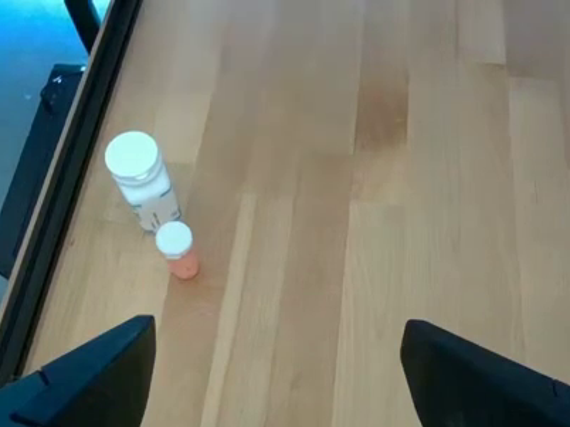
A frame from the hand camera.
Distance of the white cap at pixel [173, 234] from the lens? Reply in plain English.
In camera coordinates, the white cap at pixel [173, 234] has a depth of 13 inches.
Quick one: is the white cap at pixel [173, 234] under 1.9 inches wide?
yep
